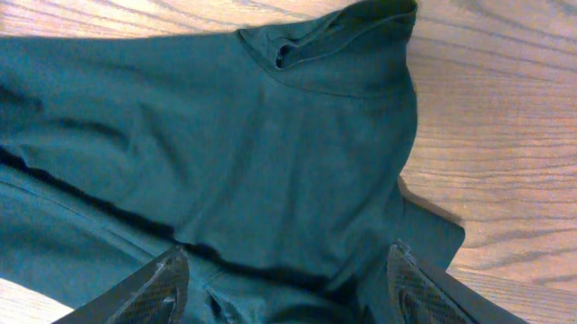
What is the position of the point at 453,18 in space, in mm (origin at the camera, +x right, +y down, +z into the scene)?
(164, -140, 285)

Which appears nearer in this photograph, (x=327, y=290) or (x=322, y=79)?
(x=327, y=290)

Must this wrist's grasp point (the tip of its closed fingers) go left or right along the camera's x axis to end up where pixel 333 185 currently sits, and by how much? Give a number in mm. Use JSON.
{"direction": "right", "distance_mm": 47}

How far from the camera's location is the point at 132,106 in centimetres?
31.7

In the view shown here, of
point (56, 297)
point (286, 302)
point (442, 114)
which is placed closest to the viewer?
point (286, 302)

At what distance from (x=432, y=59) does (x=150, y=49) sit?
0.294 m

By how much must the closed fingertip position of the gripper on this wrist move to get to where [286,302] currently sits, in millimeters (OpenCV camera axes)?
(1, 93, 167)

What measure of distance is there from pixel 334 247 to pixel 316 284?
0.039 metres

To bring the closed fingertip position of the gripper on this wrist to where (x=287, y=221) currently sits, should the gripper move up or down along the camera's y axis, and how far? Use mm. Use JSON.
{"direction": "down", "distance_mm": 26}

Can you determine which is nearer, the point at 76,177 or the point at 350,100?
the point at 350,100

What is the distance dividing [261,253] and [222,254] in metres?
0.040

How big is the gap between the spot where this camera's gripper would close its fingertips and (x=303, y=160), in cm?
20.4

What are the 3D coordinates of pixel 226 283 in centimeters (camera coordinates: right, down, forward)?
(-5.6, 11.7, 27.7)

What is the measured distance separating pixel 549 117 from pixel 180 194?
0.368 metres

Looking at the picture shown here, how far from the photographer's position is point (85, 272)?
12.06 inches

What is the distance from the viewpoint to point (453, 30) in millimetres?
284

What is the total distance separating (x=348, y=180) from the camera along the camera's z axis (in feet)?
0.946

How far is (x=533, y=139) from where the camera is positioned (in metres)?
0.274

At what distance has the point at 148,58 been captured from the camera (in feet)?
1.040

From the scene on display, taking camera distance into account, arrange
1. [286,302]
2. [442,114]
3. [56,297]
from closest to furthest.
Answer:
1. [286,302]
2. [442,114]
3. [56,297]

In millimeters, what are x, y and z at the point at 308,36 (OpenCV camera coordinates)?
(23, -126, 295)

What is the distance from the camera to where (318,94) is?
0.296 metres

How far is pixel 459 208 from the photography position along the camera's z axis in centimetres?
27.9

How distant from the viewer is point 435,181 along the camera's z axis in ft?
0.925

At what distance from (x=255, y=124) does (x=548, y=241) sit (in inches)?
11.79

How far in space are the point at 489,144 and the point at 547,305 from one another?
15.7cm

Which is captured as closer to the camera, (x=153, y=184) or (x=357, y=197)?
(x=357, y=197)
